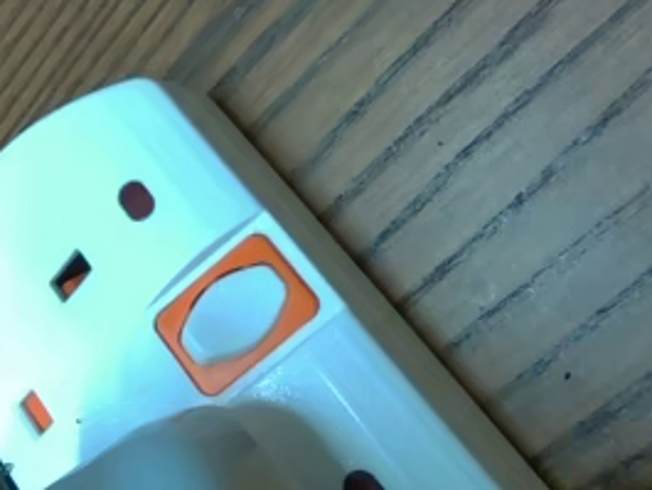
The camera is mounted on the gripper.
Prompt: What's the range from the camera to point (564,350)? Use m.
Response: The distance from the camera to point (564,350) is 0.122 meters.

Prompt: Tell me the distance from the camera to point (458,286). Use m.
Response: From the look of it, point (458,286) is 0.128 meters from the camera.

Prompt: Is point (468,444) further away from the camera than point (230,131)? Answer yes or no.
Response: No

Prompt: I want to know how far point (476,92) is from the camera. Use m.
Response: Relative to the camera, point (476,92) sits at a depth of 0.127 meters.

